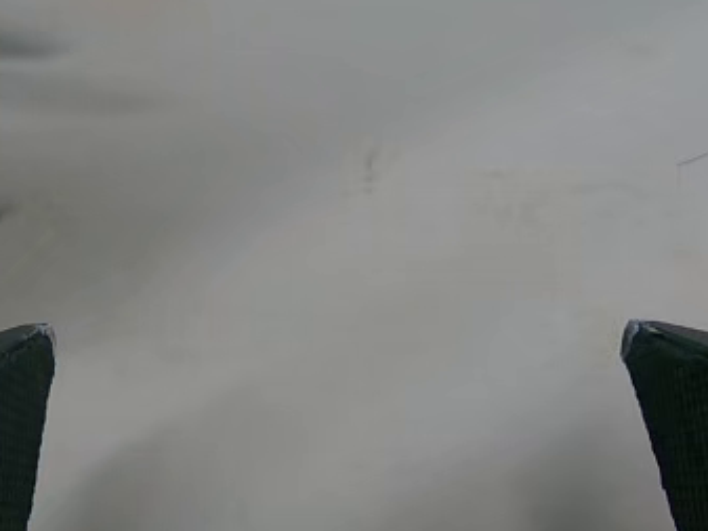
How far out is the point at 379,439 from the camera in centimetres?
15.0

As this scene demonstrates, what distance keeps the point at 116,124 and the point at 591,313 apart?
0.126 meters

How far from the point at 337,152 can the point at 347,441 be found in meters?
0.088

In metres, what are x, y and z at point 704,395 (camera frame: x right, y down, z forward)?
(0.035, 0.013, 0.088)

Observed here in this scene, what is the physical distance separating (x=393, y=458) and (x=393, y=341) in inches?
1.10

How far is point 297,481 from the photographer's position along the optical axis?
0.142 metres

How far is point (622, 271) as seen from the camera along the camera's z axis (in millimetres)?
190

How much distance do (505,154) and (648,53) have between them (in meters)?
0.078

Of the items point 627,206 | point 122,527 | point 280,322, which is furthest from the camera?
point 627,206

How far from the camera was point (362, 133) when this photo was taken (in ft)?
0.723

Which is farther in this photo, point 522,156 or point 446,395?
point 522,156

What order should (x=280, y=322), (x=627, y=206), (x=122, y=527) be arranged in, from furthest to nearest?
(x=627, y=206)
(x=280, y=322)
(x=122, y=527)

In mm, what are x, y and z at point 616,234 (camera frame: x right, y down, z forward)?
(60, -7, 200)

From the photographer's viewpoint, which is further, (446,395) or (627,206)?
(627,206)

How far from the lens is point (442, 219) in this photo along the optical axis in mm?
198

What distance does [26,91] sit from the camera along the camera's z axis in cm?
22.0

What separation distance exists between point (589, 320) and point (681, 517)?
0.087m

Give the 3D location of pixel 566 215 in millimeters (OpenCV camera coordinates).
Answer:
(50, -12, 203)

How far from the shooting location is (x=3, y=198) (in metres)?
0.189

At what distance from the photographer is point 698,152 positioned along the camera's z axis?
226 mm

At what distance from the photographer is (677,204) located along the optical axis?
0.209 m

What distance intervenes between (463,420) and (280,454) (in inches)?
1.34

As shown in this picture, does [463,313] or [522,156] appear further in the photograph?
[522,156]
